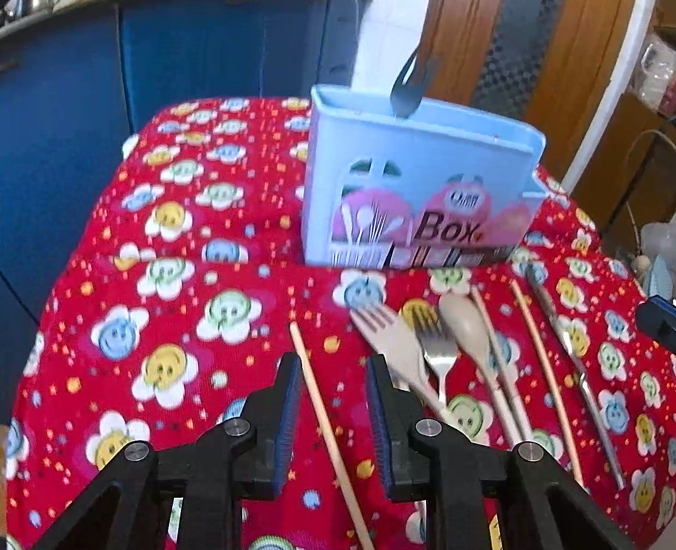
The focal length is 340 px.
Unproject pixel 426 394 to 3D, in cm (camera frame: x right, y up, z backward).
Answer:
(4.8, -6.5, -17.0)

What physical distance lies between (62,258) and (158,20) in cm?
51.3

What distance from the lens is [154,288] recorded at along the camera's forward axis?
200 mm

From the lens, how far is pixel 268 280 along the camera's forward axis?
0.722 ft

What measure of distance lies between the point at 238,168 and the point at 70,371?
0.232m

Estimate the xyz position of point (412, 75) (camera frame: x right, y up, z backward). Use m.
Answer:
(0.051, 0.137, -0.198)

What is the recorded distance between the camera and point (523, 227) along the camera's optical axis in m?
0.244

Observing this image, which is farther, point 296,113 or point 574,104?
point 574,104

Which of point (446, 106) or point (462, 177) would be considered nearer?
point (462, 177)

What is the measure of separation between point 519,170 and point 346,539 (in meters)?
0.241

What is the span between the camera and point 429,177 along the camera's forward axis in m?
0.194

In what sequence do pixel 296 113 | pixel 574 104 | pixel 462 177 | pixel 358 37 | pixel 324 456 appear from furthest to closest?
pixel 358 37 → pixel 574 104 → pixel 296 113 → pixel 462 177 → pixel 324 456

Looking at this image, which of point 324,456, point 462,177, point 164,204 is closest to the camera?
point 324,456

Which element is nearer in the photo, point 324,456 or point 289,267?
point 324,456

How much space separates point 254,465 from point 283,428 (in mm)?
15

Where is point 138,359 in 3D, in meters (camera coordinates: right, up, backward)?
(-0.117, -0.050, -0.167)

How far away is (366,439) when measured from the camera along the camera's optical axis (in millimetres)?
161

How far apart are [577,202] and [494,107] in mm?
576

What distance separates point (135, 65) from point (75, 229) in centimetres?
34.7

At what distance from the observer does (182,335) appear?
182mm

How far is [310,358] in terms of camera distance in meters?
0.185

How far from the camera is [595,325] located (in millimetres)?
230

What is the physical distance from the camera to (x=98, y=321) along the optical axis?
0.176 meters
